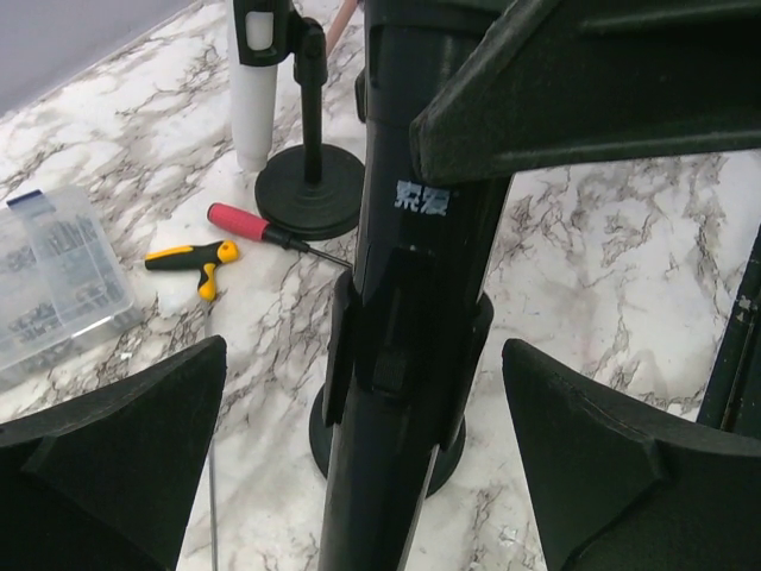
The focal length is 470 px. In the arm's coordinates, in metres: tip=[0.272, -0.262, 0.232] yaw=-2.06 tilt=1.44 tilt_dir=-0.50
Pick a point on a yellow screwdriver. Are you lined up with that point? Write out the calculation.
Yellow screwdriver: at (205, 258)
Where the gripper would land if it went straight down: (363, 350)
Offset right in the picture ~ -0.140 m
Offset up in the picture ~ 0.173 m
Picture right, in the arm's axes = (cos(yaw), sin(yaw)) = (cos(-2.06), sin(-2.06)) = (-0.470, -0.883)
Picture up, in the arm's axes = (-sin(yaw), cos(yaw)) = (0.883, -0.470)
Move = offset right * picture right + offset up * picture up = -0.140 * (-0.470, -0.883) + 0.173 * (0.883, -0.470) = (0.219, 0.042) m
New position = tip + move = (0.272, -0.262) + (0.219, 0.042) = (0.491, -0.220) m
Distance to move = sqrt(0.219**2 + 0.042**2) = 0.223 m
Lined up (within 0.02 m)? 0.223 >= 0.02, so no
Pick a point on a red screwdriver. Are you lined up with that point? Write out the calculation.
Red screwdriver: at (231, 219)
Where the gripper would land if it went straight down: (363, 350)
Offset right in the picture ~ -0.123 m
Offset up in the picture ~ 0.211 m
Picture right, in the arm's axes = (cos(yaw), sin(yaw)) = (cos(-2.06), sin(-2.06)) = (-0.470, -0.883)
Picture up, in the arm's axes = (-sin(yaw), cos(yaw)) = (0.883, -0.470)
Move = offset right * picture right + offset up * picture up = -0.123 * (-0.470, -0.883) + 0.211 * (0.883, -0.470) = (0.244, 0.009) m
New position = tip + move = (0.272, -0.262) + (0.244, 0.009) = (0.516, -0.253) m
Distance to move = sqrt(0.244**2 + 0.009**2) = 0.244 m
Lined up (within 0.02 m)? 0.244 >= 0.02, so no
